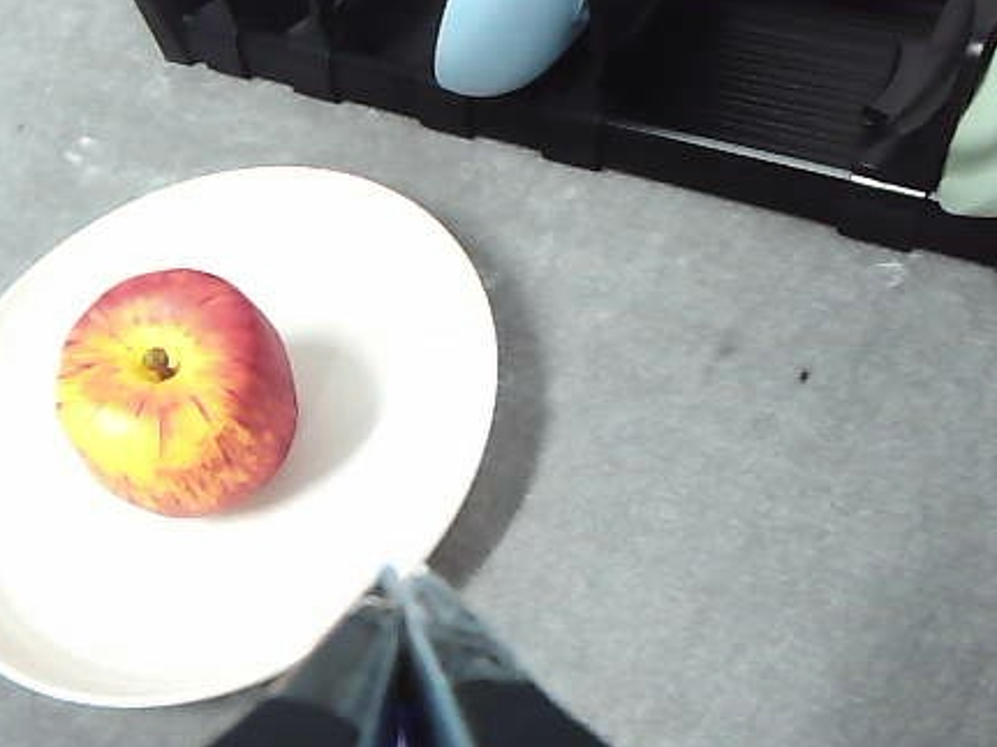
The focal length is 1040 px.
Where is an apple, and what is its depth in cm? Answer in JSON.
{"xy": [179, 408], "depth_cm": 28.7}
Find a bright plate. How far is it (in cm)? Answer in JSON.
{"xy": [91, 597], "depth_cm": 32.8}
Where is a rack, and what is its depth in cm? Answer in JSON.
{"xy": [769, 72], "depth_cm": 38.0}
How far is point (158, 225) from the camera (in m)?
0.394
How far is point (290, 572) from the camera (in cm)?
31.9
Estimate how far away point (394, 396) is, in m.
0.344
